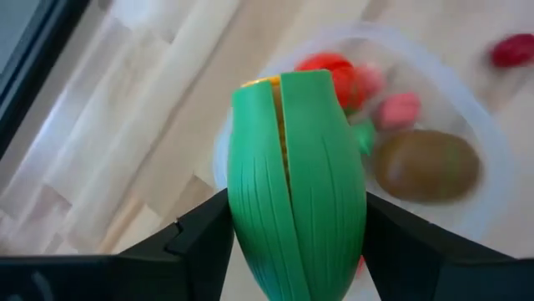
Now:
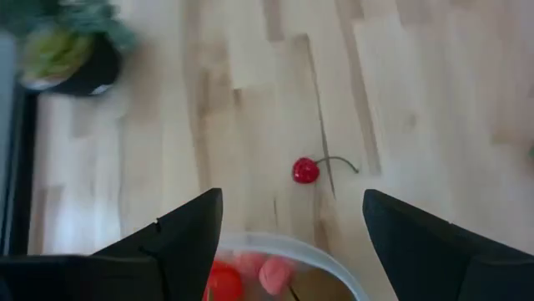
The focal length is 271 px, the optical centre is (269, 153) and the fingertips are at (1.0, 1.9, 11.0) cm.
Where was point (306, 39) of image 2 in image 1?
out of view
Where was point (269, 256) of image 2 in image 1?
[399, 90]
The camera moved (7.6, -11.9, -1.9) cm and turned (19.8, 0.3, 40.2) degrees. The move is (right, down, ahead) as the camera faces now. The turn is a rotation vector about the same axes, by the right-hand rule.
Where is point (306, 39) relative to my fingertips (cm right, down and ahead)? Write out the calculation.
In image 1: out of view, so can't triangulate
Estimated depth ≈ 32.6 cm
Right of the camera = (x − centre x) × depth ÷ focal length = (306 − 269) × 32.6 ÷ 271 = 4.5 cm
Down from the camera = (y − centre y) × depth ÷ focal length = (39 − 153) × 32.6 ÷ 271 = -13.7 cm
Offset = (right, down, depth) − fingertips = (4.5, -13.7, 32.6) − (1.0, 1.9, 11.0) = (3.5, -15.6, 21.6) cm
Between the fingers? no
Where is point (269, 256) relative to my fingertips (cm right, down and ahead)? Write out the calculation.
In image 1: (399, 90)
Lens distortion: small
With the camera's turn undone = (399, 90) rotated by (-19.8, -0.3, -40.2) degrees = (353, 114)
Shift in y = 114 − 256 = -142 px
Pixels from centre = 114 − 153 = -39 px
Depth = (focal length × move down − pixels from centre × move ahead) ÷ shift = (271 × (-11.9) − (-39) × (-1.9)) ÷ (-142) = (-3224.9 − 74.1) ÷ (-142) = -3299 ÷ (-142) = 23.2 cm
Right of the camera = (x − centre x) × depth ÷ focal length = (269 − 269) × 23.2 ÷ 271 = 0.0 cm
Down from the camera = (y − centre y) × depth ÷ focal length = (256 − 153) × 23.2 ÷ 271 = 8.8 cm
Offset = (right, down, depth) − fingertips = (0.0, 8.8, 23.2) − (1.0, 1.9, 11.0) = (-1.0, 6.9, 12.2) cm
Between the fingers? no
